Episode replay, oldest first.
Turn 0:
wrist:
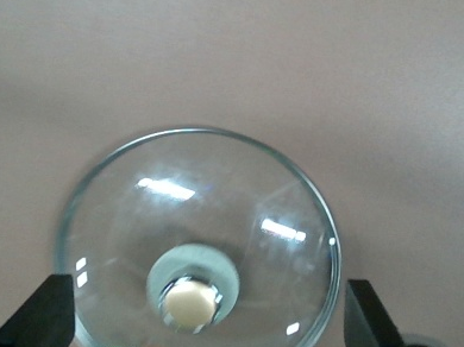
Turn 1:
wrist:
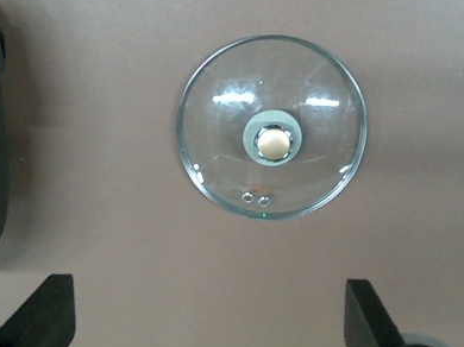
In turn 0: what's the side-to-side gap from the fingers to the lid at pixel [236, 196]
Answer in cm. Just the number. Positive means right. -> 0.7
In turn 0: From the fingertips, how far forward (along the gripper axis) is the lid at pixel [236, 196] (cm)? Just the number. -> 21.8
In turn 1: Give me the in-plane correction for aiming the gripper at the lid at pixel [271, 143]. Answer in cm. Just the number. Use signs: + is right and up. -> [4.6, 1.4]
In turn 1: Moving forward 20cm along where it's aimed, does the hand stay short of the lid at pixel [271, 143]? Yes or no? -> Yes
